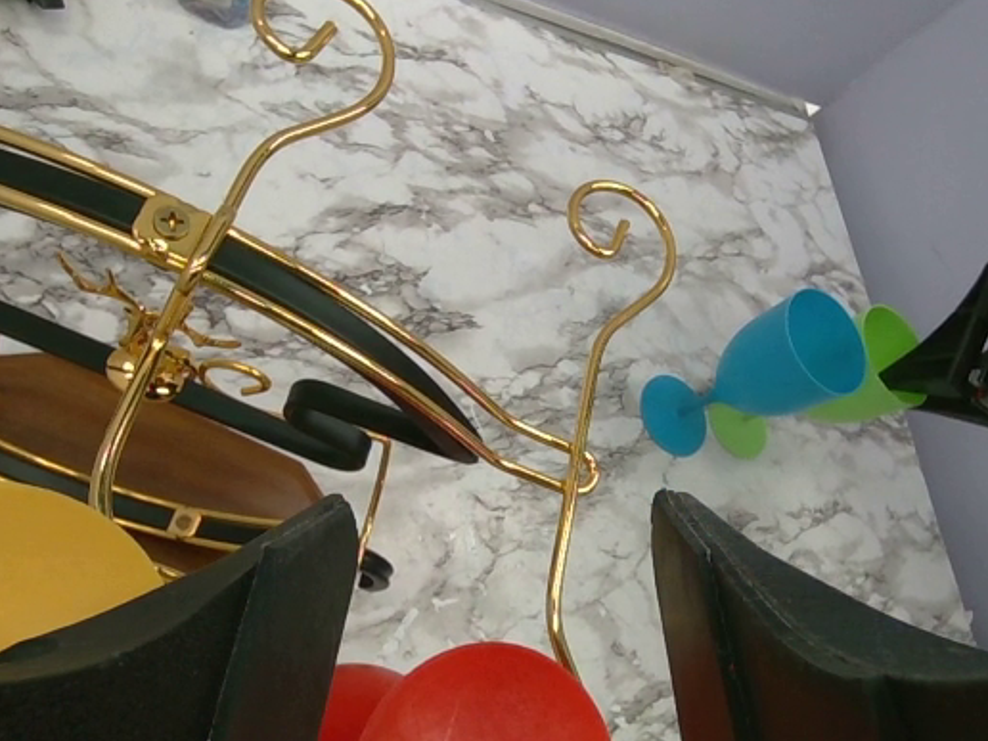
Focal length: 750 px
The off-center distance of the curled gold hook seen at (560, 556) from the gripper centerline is 14 mm right.
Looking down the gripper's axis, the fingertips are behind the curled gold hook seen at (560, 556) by 32 mm.
